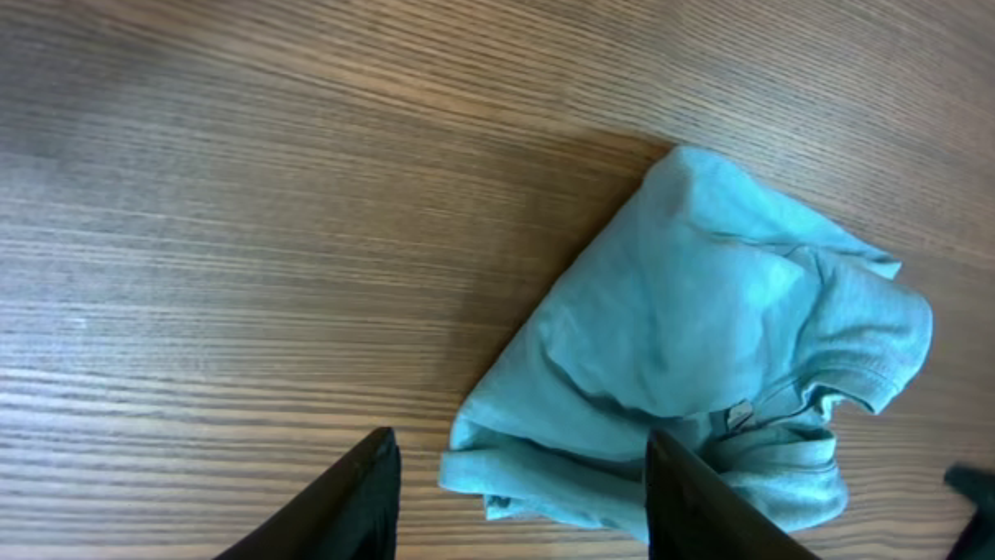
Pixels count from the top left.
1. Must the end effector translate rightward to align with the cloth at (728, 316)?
yes
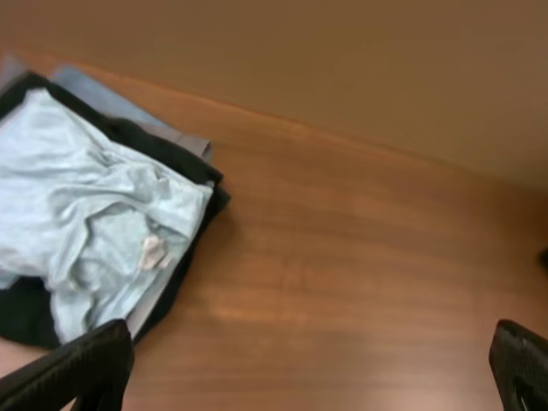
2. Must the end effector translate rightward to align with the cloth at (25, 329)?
no
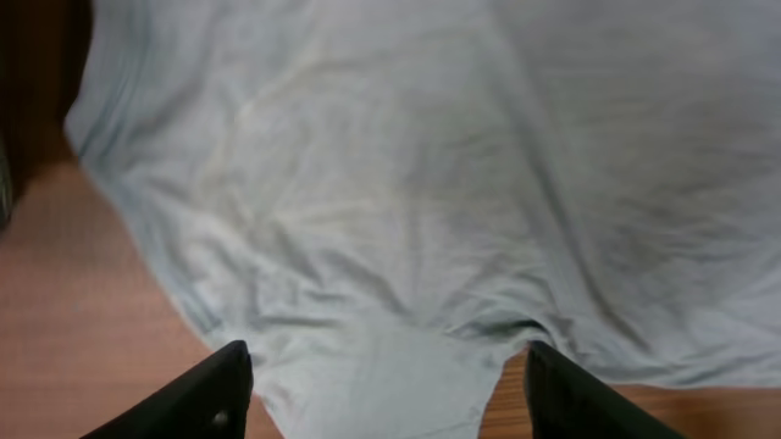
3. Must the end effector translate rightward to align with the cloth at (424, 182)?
yes
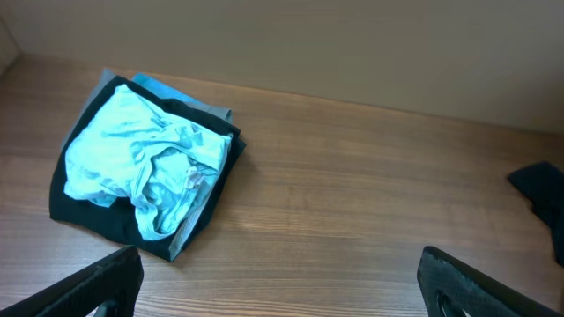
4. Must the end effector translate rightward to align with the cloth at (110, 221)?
no
